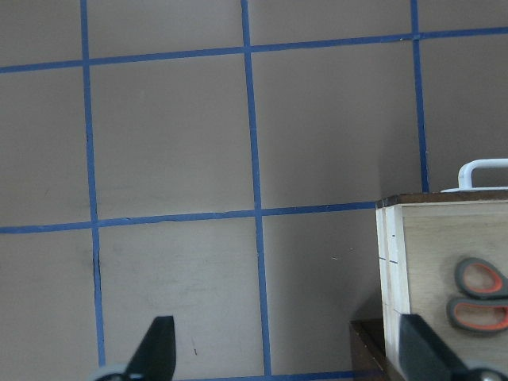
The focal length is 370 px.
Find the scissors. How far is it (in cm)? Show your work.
Position in the image: (480, 313)
Edge pixels: (477, 258), (477, 332)
Size in the image = 332 - 258 = 74 px
Physical size ≈ 7.8 cm
Depth = focal length · physical size / size in the image = 370 · 7.8 / 74 = 39.0 cm
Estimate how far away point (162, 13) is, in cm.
54.7
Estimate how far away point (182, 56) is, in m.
0.544
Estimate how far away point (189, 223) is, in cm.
53.7
